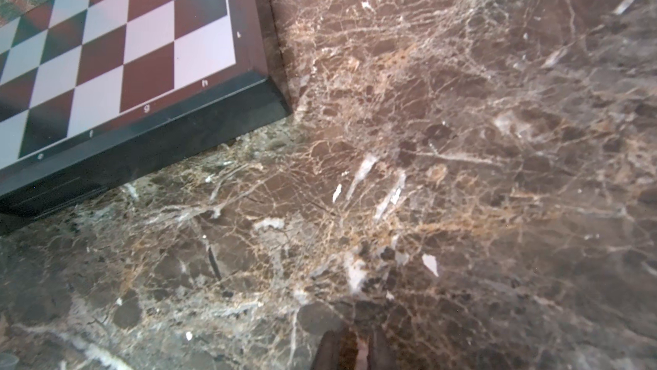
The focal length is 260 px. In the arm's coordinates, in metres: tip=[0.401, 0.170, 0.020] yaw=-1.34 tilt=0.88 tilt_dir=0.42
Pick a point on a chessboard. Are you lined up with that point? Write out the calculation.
Chessboard: pixel (131, 38)
Going straight down, the gripper lands at: (354, 341)
Offset right in the image: about -0.121 m
Offset up in the image: about 0.141 m
Image right, in the arm's axes = (cos(yaw), sin(yaw)) = (cos(-1.34), sin(-1.34)) = (0.229, -0.973)
Image up, in the arm's axes = (-sin(yaw), cos(yaw)) = (0.973, 0.229)
Move = offset right * image right + offset up * image up = -0.121 * (0.229, -0.973) + 0.141 * (0.973, 0.229) = (0.109, 0.150) m
Target = tip + move = (0.401, 0.170) + (0.109, 0.150) = (0.510, 0.320) m
Length of the move = sqrt(0.109^2 + 0.150^2) = 0.185 m
Lined up (within 0.02 m)? 0.185 >= 0.02, so no
